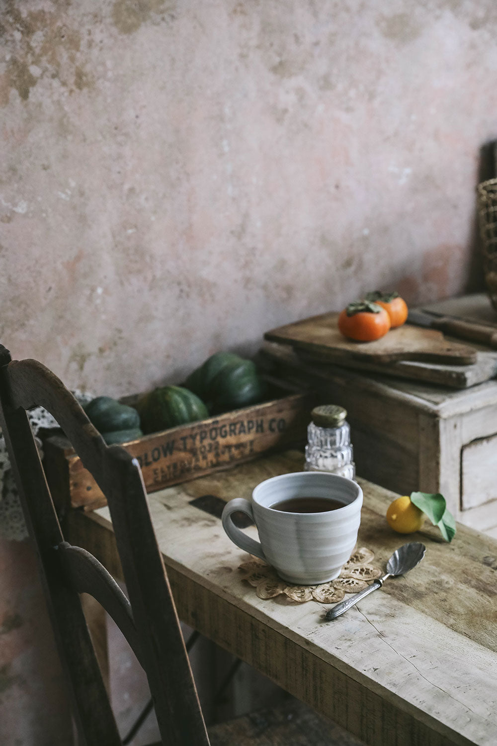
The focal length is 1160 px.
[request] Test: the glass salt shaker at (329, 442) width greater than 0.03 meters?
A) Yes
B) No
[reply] A
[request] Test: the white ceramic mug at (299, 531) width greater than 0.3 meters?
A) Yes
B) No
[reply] B
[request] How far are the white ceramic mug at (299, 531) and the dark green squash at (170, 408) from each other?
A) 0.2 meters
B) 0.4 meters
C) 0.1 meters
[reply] B
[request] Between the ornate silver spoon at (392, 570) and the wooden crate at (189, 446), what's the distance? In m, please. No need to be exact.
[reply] 0.3 meters
